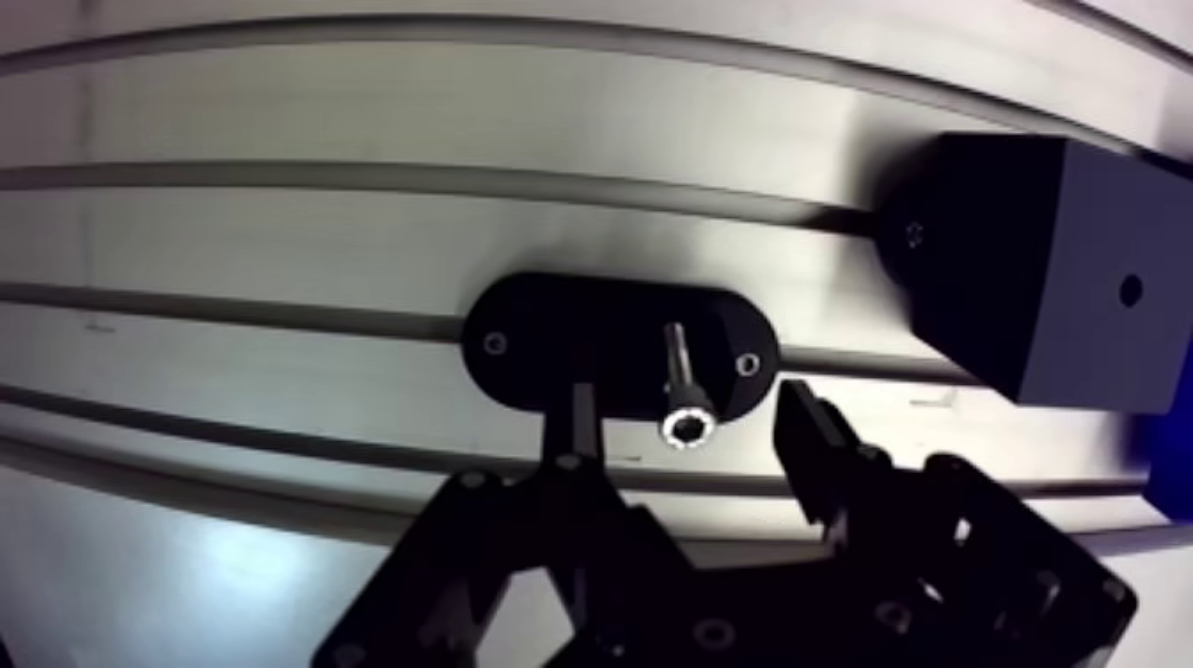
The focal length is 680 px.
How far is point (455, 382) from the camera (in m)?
0.231
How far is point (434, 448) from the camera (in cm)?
23.8
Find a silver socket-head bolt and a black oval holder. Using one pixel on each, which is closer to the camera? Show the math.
Silver socket-head bolt: at (680, 377), depth ≈ 18.6 cm
Black oval holder: at (531, 338), depth ≈ 21.6 cm
Depths: 18.6 < 21.6
Answer: silver socket-head bolt
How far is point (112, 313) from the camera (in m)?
0.226
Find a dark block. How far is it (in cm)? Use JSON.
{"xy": [1048, 249], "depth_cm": 14.5}
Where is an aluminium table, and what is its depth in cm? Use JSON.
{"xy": [267, 231], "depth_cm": 21.7}
